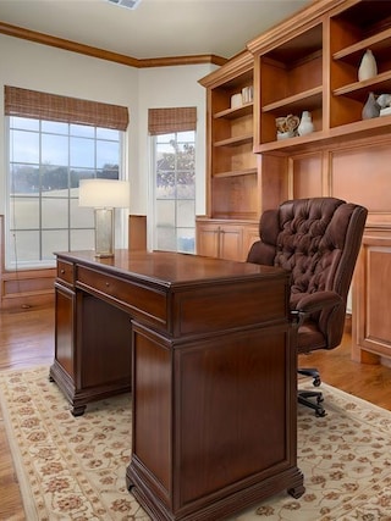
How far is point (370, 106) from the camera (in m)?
3.098
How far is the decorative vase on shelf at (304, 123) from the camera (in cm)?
371.3
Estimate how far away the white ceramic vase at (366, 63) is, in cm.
309.0
